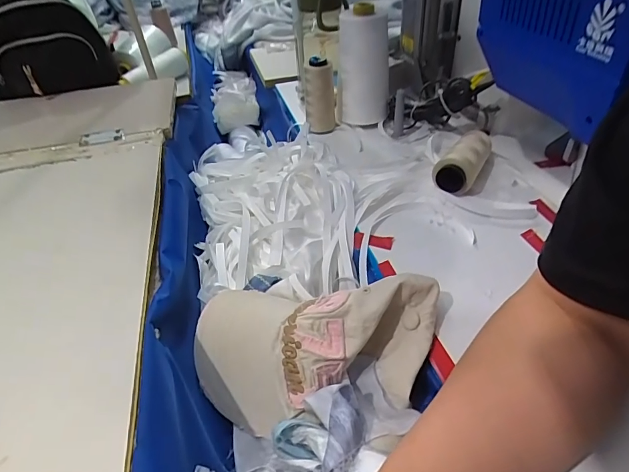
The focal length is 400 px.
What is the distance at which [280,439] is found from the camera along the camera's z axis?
31.1 centimetres

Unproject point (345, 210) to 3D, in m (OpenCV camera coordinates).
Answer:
(0.039, -0.031, 0.498)

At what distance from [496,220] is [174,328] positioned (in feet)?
1.204

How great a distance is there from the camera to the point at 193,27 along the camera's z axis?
1575 mm

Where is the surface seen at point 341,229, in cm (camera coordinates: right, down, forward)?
(3.3, -0.8, 48.5)

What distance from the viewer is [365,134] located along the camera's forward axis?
65.3cm

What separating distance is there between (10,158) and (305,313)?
49.7 centimetres

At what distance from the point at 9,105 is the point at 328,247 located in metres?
0.687

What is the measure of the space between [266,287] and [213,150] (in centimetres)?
36.5

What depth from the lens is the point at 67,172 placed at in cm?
52.1

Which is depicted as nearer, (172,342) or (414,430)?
(414,430)

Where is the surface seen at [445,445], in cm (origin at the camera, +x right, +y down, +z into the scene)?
(7.3, 11.7, 22.6)

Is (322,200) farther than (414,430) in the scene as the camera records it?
Yes

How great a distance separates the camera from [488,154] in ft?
1.790

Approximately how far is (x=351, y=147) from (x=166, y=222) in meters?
0.313

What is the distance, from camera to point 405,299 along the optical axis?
1.156ft

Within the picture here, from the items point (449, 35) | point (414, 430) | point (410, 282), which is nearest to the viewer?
point (414, 430)

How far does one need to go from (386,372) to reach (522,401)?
116 mm

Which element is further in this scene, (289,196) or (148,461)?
(289,196)

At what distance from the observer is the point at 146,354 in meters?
0.316

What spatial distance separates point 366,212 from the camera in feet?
1.612

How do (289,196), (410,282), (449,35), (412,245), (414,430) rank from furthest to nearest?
(449,35) > (289,196) > (412,245) > (410,282) > (414,430)

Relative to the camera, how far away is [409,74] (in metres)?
0.779
